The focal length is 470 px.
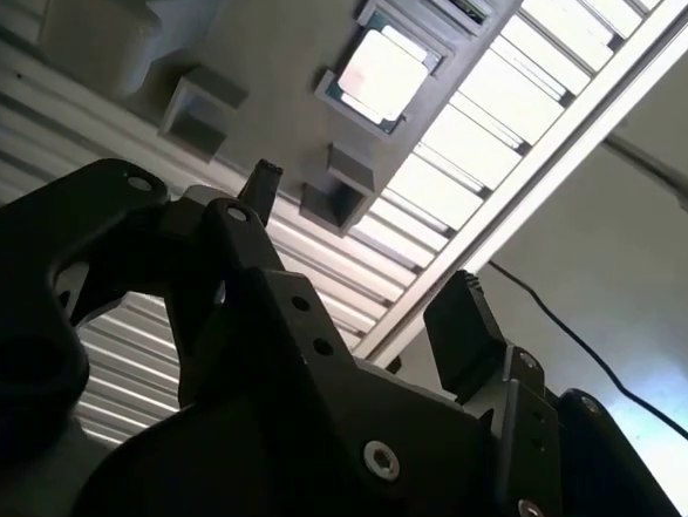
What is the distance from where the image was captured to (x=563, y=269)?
1.317 metres

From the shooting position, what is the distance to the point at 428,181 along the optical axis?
0.326m

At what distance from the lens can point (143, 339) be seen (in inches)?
16.00

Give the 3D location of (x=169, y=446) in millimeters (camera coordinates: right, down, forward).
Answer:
(-23, 25, 61)

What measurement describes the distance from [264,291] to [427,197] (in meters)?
0.265

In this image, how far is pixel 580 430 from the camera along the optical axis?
0.100m

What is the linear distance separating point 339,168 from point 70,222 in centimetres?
21.1

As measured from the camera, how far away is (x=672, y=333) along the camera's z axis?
146.8cm

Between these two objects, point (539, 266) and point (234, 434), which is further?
point (539, 266)

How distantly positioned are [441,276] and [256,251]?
293 mm

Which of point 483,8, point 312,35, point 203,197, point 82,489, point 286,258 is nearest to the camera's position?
point 82,489

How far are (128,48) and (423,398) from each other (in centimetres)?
13.8

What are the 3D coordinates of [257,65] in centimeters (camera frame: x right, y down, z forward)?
(-5.2, -11.7, 27.7)

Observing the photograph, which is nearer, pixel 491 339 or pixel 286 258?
pixel 491 339

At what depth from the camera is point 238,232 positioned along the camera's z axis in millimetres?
100

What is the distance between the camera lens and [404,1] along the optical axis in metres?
0.259

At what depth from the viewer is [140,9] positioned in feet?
0.479

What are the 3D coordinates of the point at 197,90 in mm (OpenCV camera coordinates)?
(-79, -90, 249)

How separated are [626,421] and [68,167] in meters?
2.014

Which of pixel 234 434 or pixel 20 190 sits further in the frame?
pixel 20 190

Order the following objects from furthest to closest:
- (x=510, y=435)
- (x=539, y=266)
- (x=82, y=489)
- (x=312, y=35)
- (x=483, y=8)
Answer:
1. (x=539, y=266)
2. (x=312, y=35)
3. (x=483, y=8)
4. (x=510, y=435)
5. (x=82, y=489)

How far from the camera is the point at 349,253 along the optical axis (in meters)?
0.359

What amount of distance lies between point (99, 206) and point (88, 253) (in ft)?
0.037
